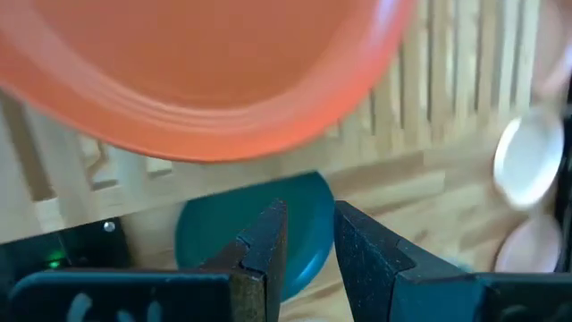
### Which side of the image centre has room free of the terracotta red plate at 193,80, right or left?
right

### After flipping this image so top swaps with bottom, is the terracotta red plate at 193,80 on the right or left?
left

